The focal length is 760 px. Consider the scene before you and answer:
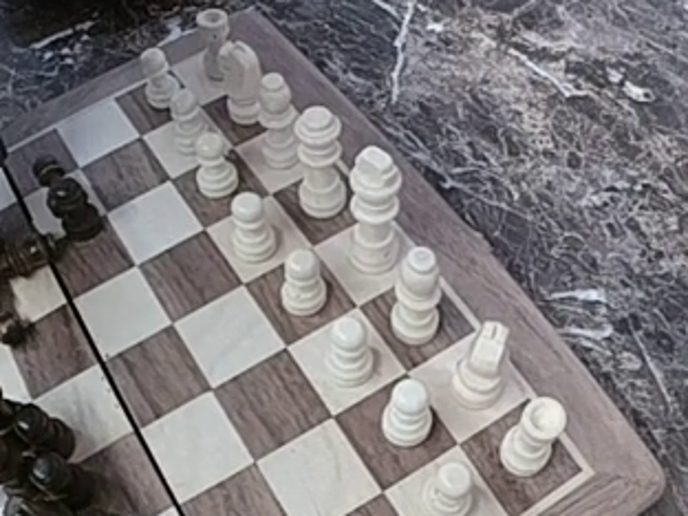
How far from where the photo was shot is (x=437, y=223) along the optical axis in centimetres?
29.0

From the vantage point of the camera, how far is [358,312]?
0.269 meters

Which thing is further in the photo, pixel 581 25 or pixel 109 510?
pixel 581 25

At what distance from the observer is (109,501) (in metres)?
0.229

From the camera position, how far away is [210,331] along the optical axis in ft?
0.867

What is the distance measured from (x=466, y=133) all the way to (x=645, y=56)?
123 millimetres

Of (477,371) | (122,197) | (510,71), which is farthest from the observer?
(510,71)

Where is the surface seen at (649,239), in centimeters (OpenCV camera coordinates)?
(13.4, -1.1, 31.6)

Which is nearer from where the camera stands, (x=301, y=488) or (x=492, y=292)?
(x=301, y=488)

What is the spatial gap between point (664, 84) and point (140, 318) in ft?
0.940

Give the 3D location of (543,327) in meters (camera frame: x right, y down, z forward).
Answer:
(0.072, 0.023, 0.265)

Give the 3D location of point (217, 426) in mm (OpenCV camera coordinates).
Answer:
(-42, 56, 244)

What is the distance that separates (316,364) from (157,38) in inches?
8.99

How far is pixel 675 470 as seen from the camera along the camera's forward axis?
0.259m

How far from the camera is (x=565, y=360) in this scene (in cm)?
25.8

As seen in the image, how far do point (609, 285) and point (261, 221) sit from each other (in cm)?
14.6

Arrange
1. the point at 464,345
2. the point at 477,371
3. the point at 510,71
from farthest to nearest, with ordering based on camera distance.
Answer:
1. the point at 510,71
2. the point at 464,345
3. the point at 477,371

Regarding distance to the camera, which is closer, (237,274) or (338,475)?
(338,475)

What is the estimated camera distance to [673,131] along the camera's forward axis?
0.351 meters

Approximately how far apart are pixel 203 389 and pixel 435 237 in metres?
0.104

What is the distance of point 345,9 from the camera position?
15.79 inches

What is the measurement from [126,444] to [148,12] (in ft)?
0.879

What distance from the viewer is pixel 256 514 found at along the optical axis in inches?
8.94
